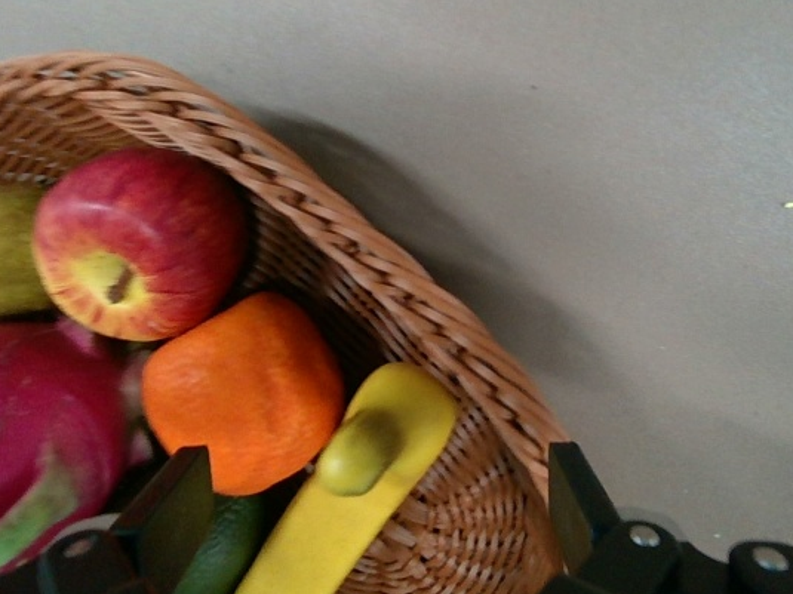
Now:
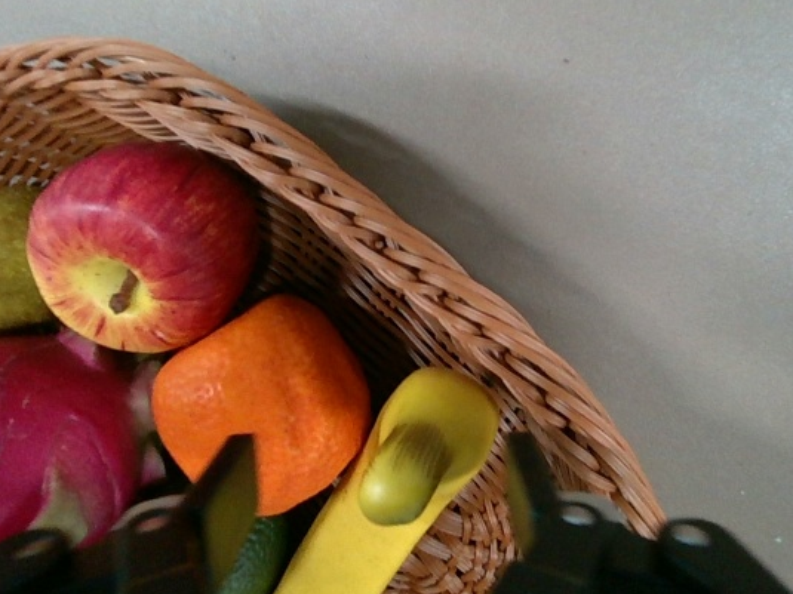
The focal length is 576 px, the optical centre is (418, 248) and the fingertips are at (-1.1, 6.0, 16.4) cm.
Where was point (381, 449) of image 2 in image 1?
[341, 431]
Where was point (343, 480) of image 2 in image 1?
[315, 466]
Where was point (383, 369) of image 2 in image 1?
[358, 365]
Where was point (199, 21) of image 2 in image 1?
[200, 36]
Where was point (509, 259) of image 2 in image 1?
[477, 268]
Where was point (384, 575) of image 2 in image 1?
[350, 557]
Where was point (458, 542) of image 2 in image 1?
[423, 530]
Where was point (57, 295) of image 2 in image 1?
[58, 285]
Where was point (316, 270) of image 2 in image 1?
[300, 271]
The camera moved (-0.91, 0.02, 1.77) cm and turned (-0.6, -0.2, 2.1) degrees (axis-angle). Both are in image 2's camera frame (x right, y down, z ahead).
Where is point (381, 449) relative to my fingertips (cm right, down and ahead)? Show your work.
Same point in image 1: (341, 431)
Lens distortion: small
Corrected for the turn = (341, 431) rotated by (0.6, 0.2, -2.1) degrees = (350, 427)
Disparity in x = 350 - 381 = -31 px
Pixels from centre = 350 - 418 = -68 px
Depth = (focal length · move right - pixels from centre · move ahead) / disparity = (576 · (-0.91) - (-68) · 1.77) / (-31) = (-524.16 - (-120.36)) / (-31) = -403.8 / (-31) = 13.0 cm
Right of the camera = (x - centre x) · depth / focal length = (381 - 418) · 13.0 / 576 = -0.8 cm
Down from the camera = (y - centre y) · depth / focal length = (449 - 248) · 13.0 / 576 = 4.5 cm
From the fingertips = (right, down, depth) - fingertips = (-0.8, 4.5, 13.0) - (-1.1, 6.0, 16.4) = (0.3, -1.5, -3.4) cm
Is that point where the fingertips would close? maybe
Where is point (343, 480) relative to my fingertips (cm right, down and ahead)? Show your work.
Same point in image 1: (315, 466)
Lens distortion: small
Corrected for the turn = (315, 466) rotated by (0.6, 0.2, -2.1) degrees = (325, 463)
Disparity in x = 325 - 343 = -18 px
Pixels from centre = 325 - 418 = -93 px
Depth = (focal length · move right - pixels from centre · move ahead) / disparity = (576 · (-0.91) - (-93) · 1.77) / (-18) = (-524.16 - (-164.61)) / (-18) = -359.55 / (-18) = 20.0 cm
Right of the camera = (x - centre x) · depth / focal length = (343 - 418) · 20.0 / 576 = -2.6 cm
Down from the camera = (y - centre y) · depth / focal length = (480 - 248) · 20.0 / 576 = 8.1 cm
From the fingertips = (right, down, depth) - fingertips = (-2.6, 8.1, 20.0) - (-1.1, 6.0, 16.4) = (-1.5, 2.1, 3.6) cm
Is that point where the fingertips would close? no
